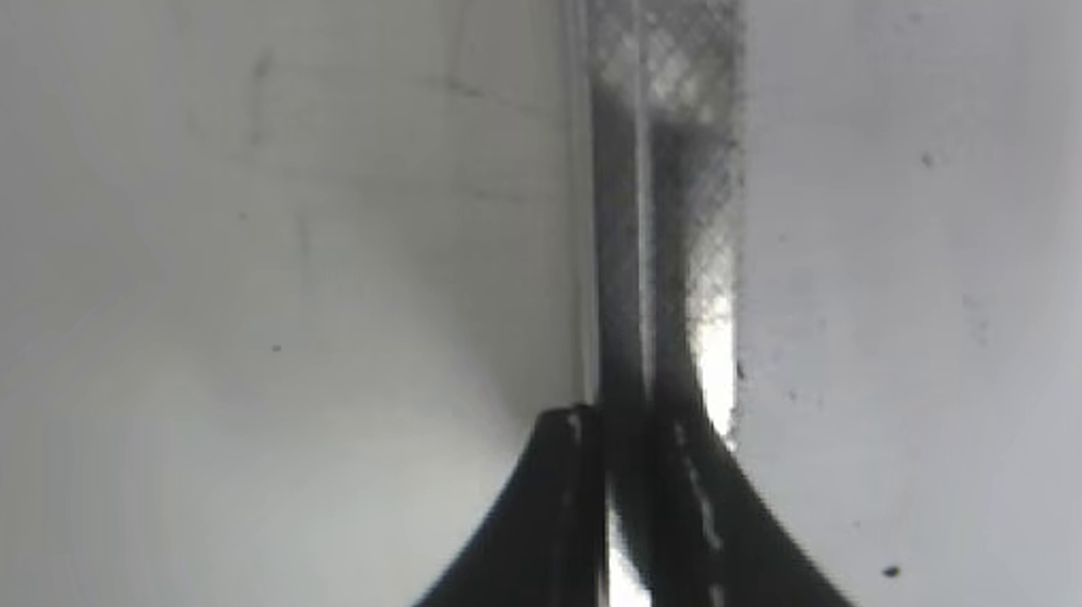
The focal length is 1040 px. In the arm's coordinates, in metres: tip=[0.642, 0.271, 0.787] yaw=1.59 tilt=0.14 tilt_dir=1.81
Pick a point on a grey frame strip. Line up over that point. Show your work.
Grey frame strip: at (663, 58)
Going straight down, the gripper lands at: (598, 466)
Gap right in the image ≈ 0.007 m
Gap up in the image ≈ 0.051 m
Image right, in the arm's axes = (cos(yaw), sin(yaw)) = (cos(1.59), sin(1.59)) = (-0.019, 1.000)
Image up, in the arm's axes = (-sin(yaw), cos(yaw)) = (-1.000, -0.019)
Move = gap right · image right + gap up · image up = 0.007 · (-0.019, 1.000) + 0.051 · (-1.000, -0.019) = (-0.051, 0.006) m
Target = tip + move = (0.642, 0.271) + (-0.051, 0.006) = (0.591, 0.277) m
Length of the move = √((-0.051)² + 0.006²) = 0.051 m
Lined up before the move (within 0.02 m)? 0.051 ≥ 0.02, so no
